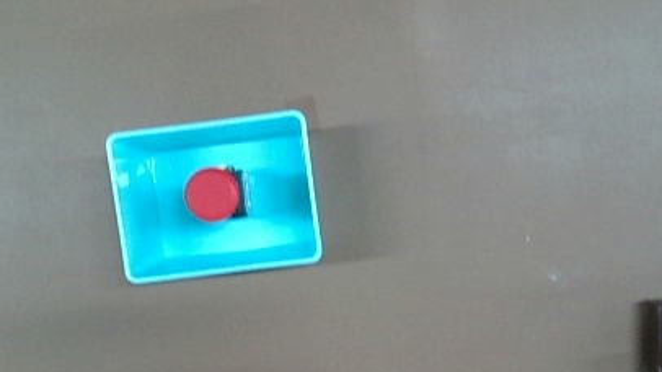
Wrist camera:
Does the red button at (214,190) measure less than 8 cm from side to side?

Yes.

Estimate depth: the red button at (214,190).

About 17.4 in.

